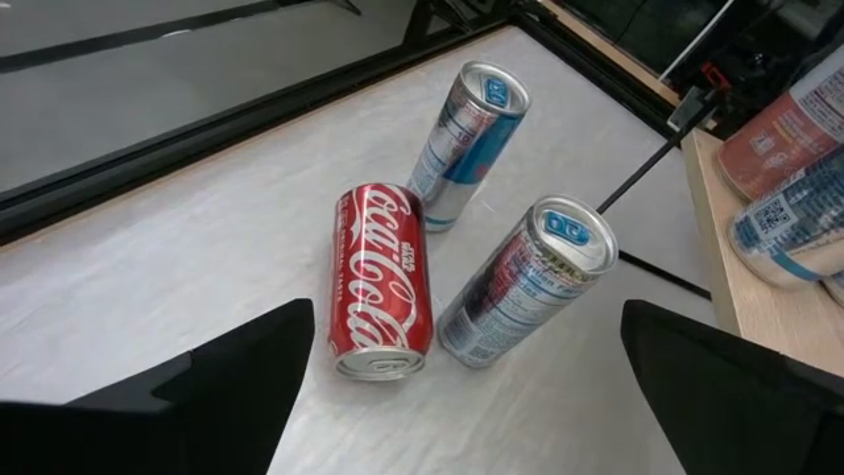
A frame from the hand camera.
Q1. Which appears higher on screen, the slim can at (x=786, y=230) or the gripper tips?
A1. the slim can at (x=786, y=230)

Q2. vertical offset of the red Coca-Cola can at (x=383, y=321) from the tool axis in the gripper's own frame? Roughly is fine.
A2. down 0.07 m

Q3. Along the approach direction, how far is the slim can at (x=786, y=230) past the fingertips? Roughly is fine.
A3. 0.11 m

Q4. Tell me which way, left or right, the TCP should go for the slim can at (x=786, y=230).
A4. right

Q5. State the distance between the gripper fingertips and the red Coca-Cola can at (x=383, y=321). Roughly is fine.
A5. 0.13 m

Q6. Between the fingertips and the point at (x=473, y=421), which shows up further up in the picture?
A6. the fingertips

